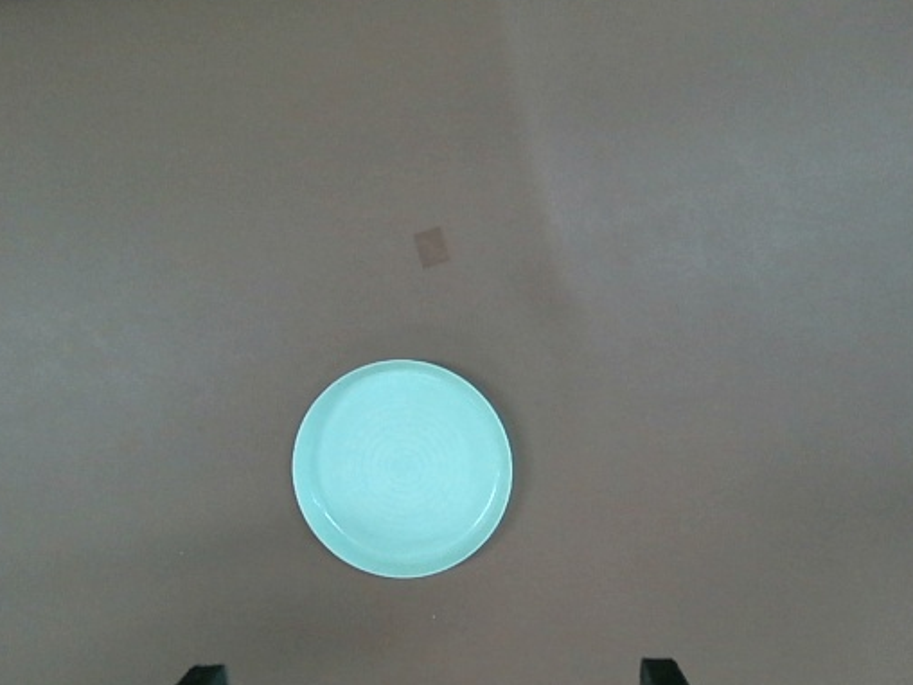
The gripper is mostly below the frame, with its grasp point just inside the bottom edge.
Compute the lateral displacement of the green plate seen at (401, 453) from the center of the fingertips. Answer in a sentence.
It comes to 0.060 meters left.

